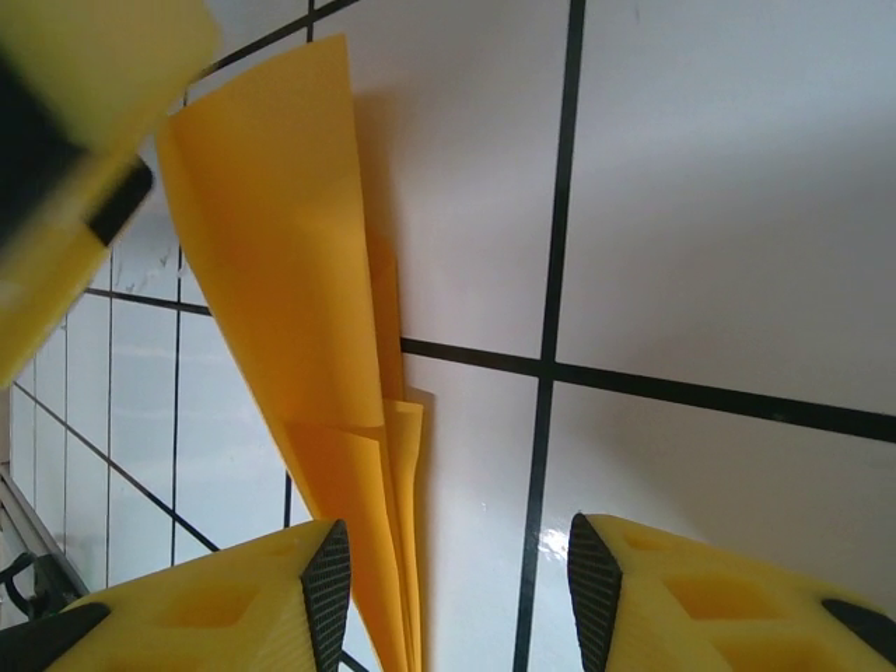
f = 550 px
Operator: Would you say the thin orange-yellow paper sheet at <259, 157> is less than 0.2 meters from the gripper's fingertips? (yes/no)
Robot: Yes
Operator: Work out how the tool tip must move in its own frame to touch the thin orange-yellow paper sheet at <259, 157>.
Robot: 0.056 meters left, 0.049 meters up, 0.097 meters forward
